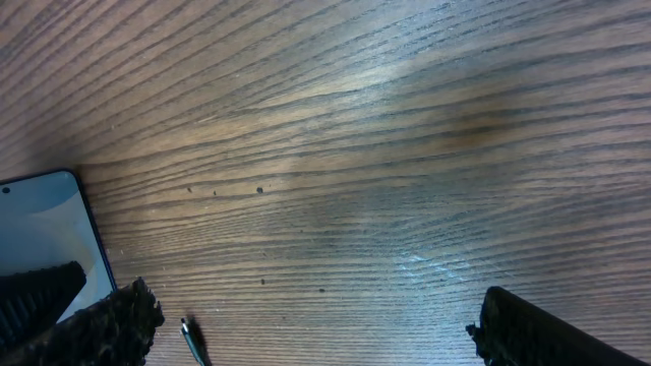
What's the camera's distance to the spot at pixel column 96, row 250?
Estimated at 22.7 centimeters.

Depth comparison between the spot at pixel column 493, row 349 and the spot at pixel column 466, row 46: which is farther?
The spot at pixel column 466, row 46.

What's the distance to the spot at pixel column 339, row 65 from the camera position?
The depth is 14.9 centimeters.

